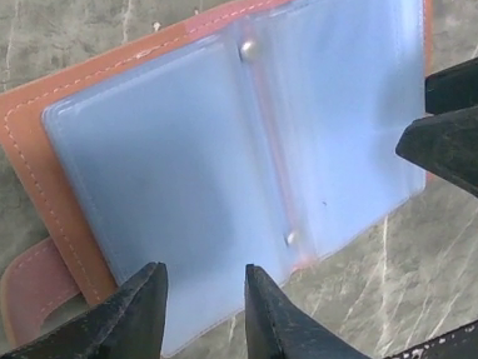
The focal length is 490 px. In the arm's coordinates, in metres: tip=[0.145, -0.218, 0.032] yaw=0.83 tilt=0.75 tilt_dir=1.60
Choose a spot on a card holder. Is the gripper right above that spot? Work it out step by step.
Card holder: pixel (238, 153)
Going straight down, the gripper lands at: (199, 257)
Gap right in the picture ≈ 0.014 m
Gap up in the picture ≈ 0.033 m
Picture right, in the arm's axes = (cos(yaw), sin(yaw)) = (cos(0.83), sin(0.83)) = (0.675, 0.738)
Picture up, in the arm's axes = (-sin(yaw), cos(yaw)) = (-0.738, 0.675)
Move = gap right × picture right + gap up × picture up = 0.014 × (0.675, 0.738) + 0.033 × (-0.738, 0.675) = (-0.015, 0.033) m
New position = tip + move = (0.145, -0.218) + (-0.015, 0.033) = (0.130, -0.185) m
Length of the move = √((-0.015)² + 0.033²) = 0.036 m
Lined up (within 0.02 m)? 0.036 ≥ 0.02, so no
